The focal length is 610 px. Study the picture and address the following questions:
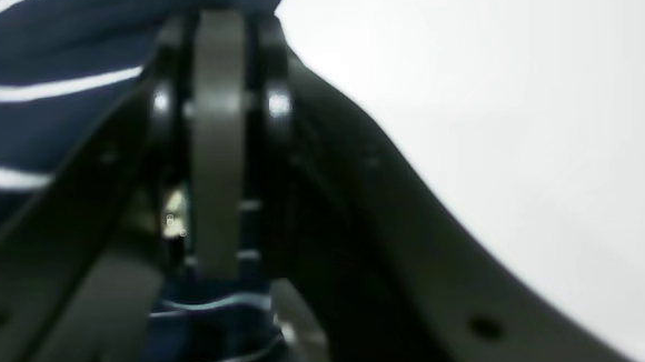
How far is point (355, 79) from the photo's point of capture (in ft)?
0.708

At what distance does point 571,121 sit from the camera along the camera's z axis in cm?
22.3

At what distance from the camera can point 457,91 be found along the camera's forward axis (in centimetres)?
21.9

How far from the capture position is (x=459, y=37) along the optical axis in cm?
22.2

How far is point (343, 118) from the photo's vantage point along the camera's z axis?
0.295ft

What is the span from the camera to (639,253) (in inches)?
8.57

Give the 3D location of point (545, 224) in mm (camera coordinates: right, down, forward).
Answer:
(72, 13, 215)

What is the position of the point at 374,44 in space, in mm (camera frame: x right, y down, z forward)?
(18, -49, 218)

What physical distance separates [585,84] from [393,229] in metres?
0.179

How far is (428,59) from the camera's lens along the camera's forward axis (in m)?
0.220

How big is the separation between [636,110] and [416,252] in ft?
0.615

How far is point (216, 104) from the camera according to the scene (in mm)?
92

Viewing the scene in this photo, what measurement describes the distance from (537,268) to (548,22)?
3.42 inches

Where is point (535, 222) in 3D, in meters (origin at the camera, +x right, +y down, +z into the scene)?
(0.068, 0.013, 0.215)

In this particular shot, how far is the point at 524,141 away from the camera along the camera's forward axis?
0.219m
